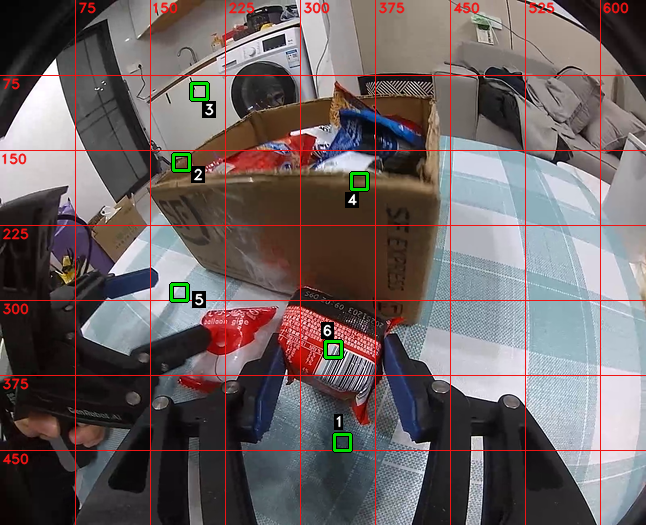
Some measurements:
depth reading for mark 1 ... 5.4 inches.
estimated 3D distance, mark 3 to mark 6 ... 97.1 inches.
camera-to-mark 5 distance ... 9.6 inches.
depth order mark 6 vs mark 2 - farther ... Mark 2.
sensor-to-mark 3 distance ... 57.5 inches.
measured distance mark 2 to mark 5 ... 5.7 inches.
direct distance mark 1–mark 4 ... 6.0 inches.
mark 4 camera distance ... 3.8 inches.
